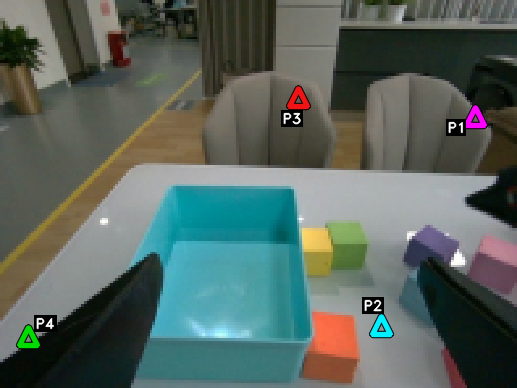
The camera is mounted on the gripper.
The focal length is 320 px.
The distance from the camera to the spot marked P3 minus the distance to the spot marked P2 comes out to 50 cm.
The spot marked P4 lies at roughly 47 cm from the camera.
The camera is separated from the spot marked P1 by 97 cm.
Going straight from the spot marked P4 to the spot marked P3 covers 85 cm.
